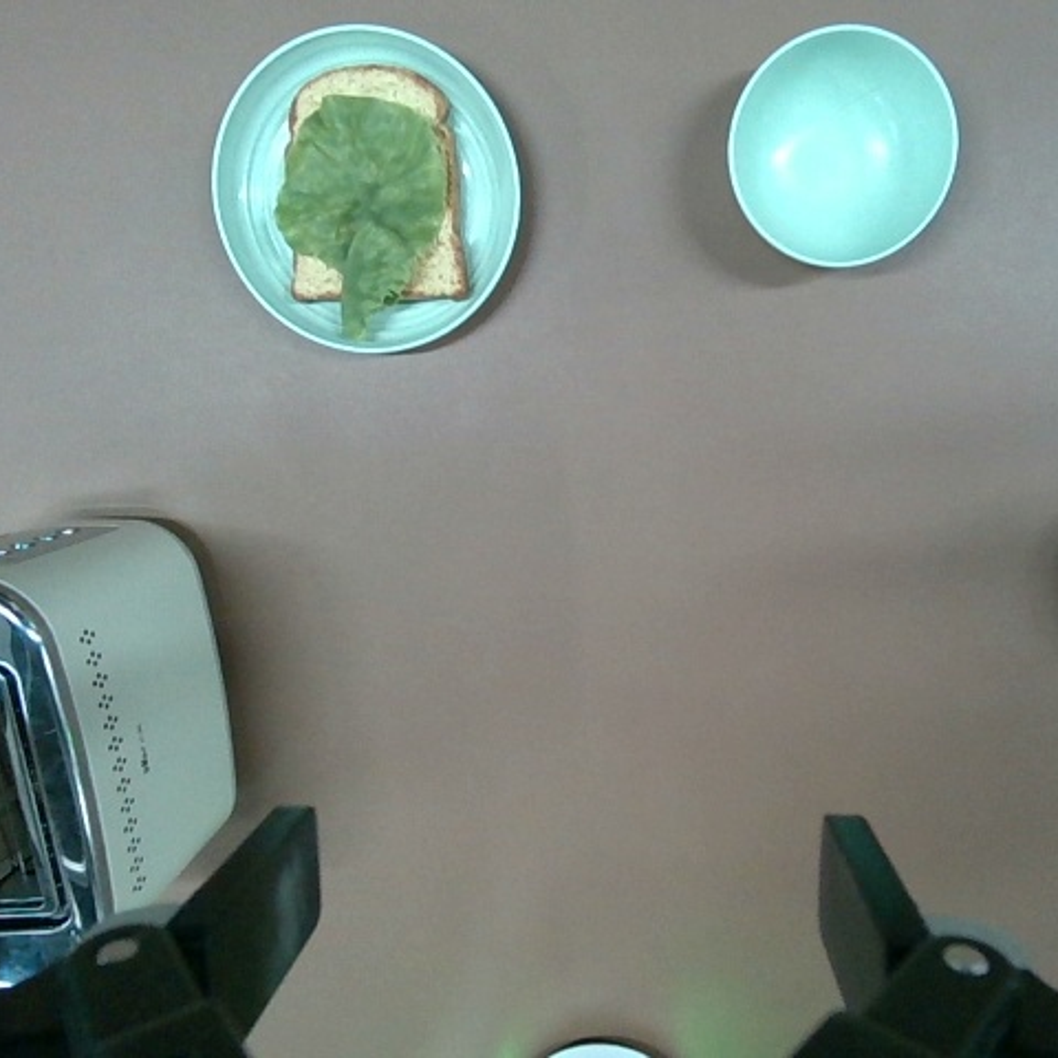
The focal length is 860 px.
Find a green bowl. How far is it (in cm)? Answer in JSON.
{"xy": [845, 131], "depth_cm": 53.8}
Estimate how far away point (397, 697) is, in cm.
64.3
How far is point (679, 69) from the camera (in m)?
0.547
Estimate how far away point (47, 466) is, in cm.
61.2
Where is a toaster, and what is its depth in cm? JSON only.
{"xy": [71, 717], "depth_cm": 46.8}
